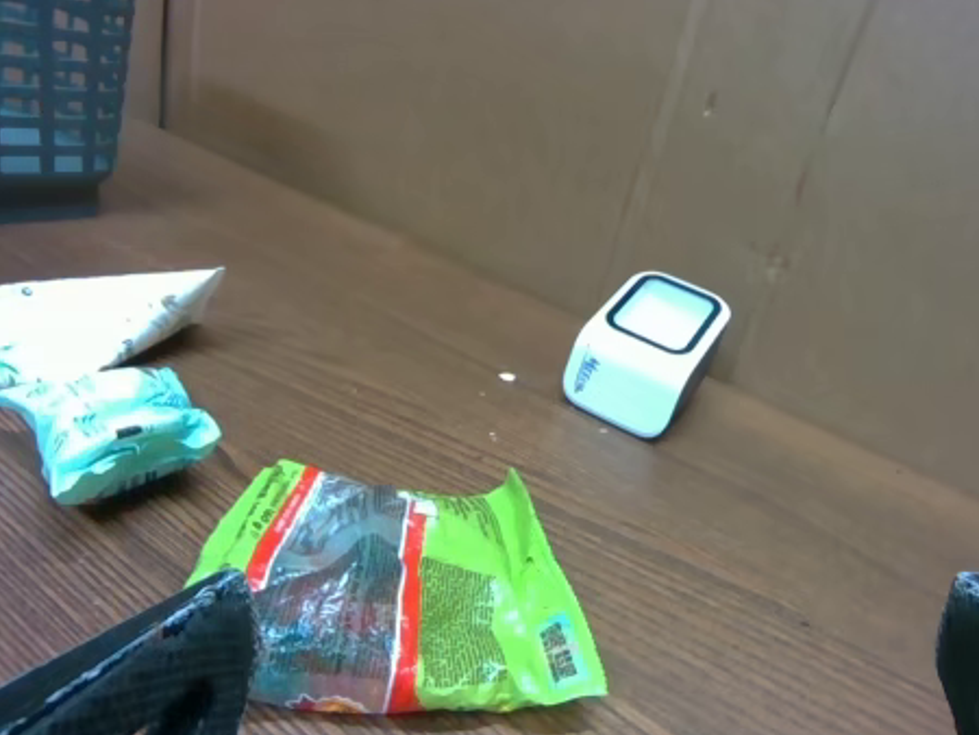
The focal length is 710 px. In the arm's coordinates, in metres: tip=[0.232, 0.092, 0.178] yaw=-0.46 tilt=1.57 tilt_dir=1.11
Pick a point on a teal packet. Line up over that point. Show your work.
Teal packet: pixel (114, 420)
Going straight down, the gripper lands: below the picture
Gap right in the picture ≈ -0.188 m
Gap up in the picture ≈ 0.201 m
Picture right, in the arm's axes = (cos(yaw), sin(yaw)) = (cos(-0.46), sin(-0.46)) = (0.896, -0.444)
Picture up, in the arm's axes = (-sin(yaw), cos(yaw)) = (0.444, 0.896)
Move = gap right * picture right + gap up * picture up = -0.188 * (0.896, -0.444) + 0.201 * (0.444, 0.896) = (-0.079, 0.264) m
New position = tip + move = (0.232, 0.092) + (-0.079, 0.264) = (0.153, 0.356) m
Length of the move = sqrt((-0.079)^2 + 0.264^2) = 0.276 m
Already lined up (within 0.02 m)? 0.276 >= 0.02, so no
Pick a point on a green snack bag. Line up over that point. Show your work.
Green snack bag: pixel (414, 601)
Going straight down, the gripper lands: below the picture
Gap right in the picture ≈ -0.035 m
Gap up in the picture ≈ 0.148 m
Picture right, in the arm's axes = (cos(yaw), sin(yaw)) = (cos(-0.46), sin(-0.46)) = (0.896, -0.444)
Picture up, in the arm's axes = (-sin(yaw), cos(yaw)) = (0.444, 0.896)
Move = gap right * picture right + gap up * picture up = -0.035 * (0.896, -0.444) + 0.148 * (0.444, 0.896) = (0.034, 0.148) m
New position = tip + move = (0.232, 0.092) + (0.034, 0.148) = (0.266, 0.240) m
Length of the move = sqrt(0.034^2 + 0.148^2) = 0.152 m
Already lined up (within 0.02 m)? 0.152 >= 0.02, so no
